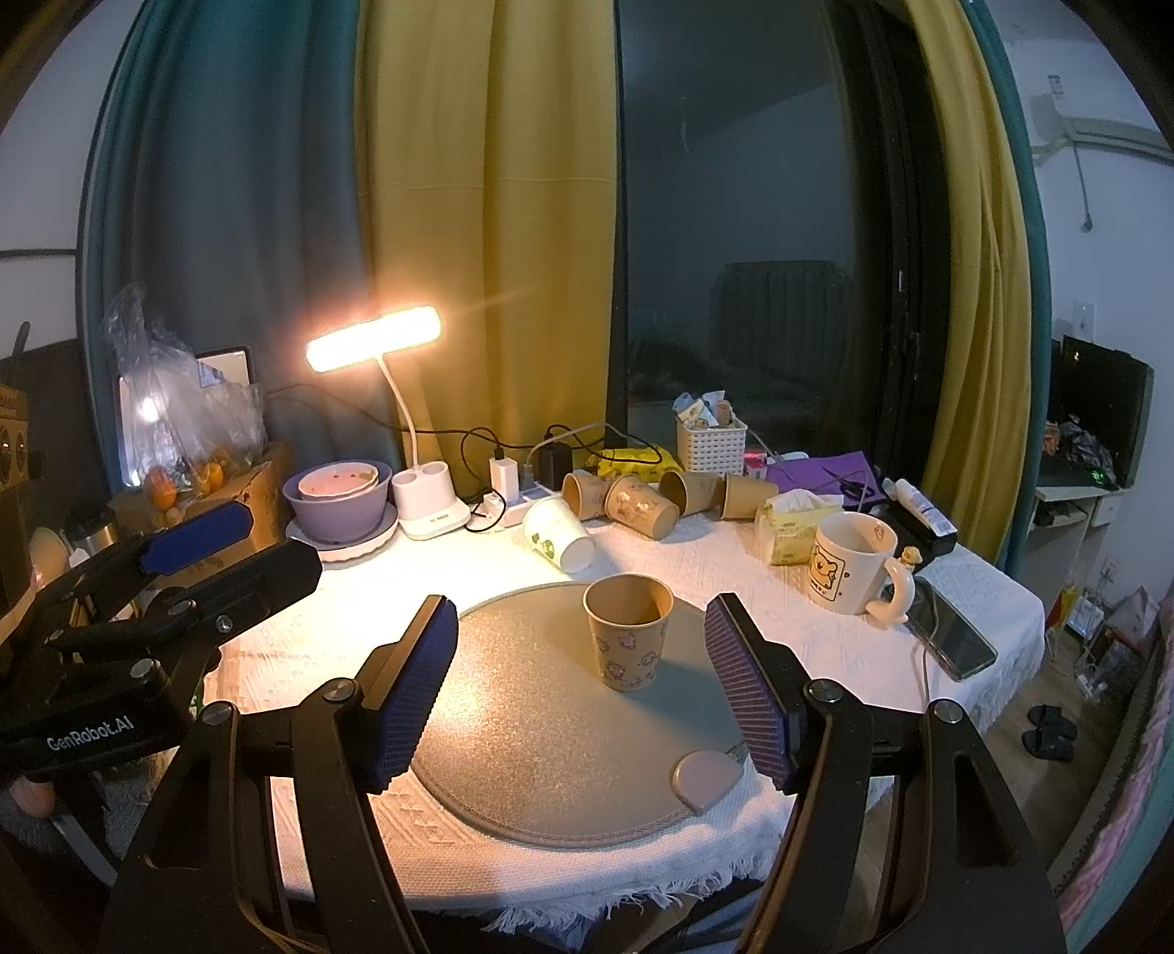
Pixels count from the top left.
- Between the round grey tray and the desk lamp, which is further from where the shot was taken?
- the desk lamp
- What's the range from the camera to the white paper cup at 552,528 in cm?
- approximately 53.5 centimeters
- Does a 12 centimeters opening suffice to grasp the white paper cup at 552,528 across its width?
- yes
- The length of the white paper cup at 552,528 is what in cm?
- approximately 9.9 centimeters
- What's the camera's distance to the brown paper cup at 629,607 in cm?
- approximately 38.3 centimeters
- Estimate, in the real 3D scene, the distance from the white paper cup at 552,528 to the round grey tray at 536,753. Answer in cm.
- approximately 28.2 centimeters
